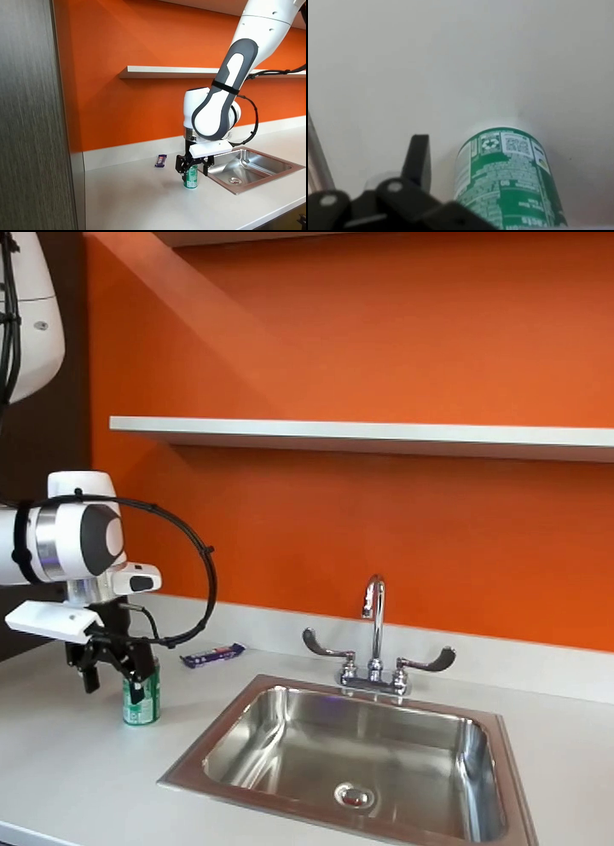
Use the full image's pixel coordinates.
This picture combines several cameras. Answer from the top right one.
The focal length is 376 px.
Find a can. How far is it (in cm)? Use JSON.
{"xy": [508, 175], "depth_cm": 18.4}
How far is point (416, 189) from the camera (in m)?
0.115
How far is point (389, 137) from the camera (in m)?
0.234
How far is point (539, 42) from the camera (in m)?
0.203
